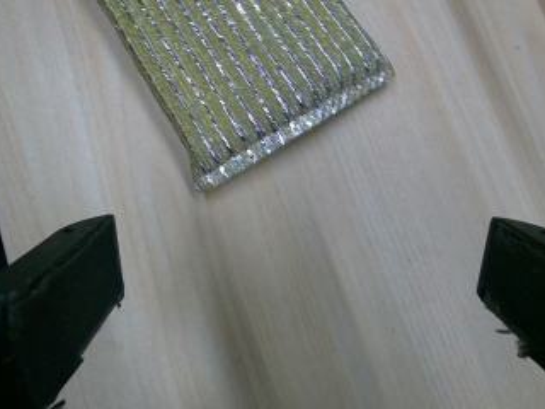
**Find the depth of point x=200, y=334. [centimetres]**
About 14 centimetres.

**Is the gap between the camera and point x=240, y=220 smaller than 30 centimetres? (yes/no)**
Yes.

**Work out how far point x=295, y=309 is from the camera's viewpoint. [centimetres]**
About 14 centimetres.

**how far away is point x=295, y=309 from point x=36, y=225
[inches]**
About 4 inches.

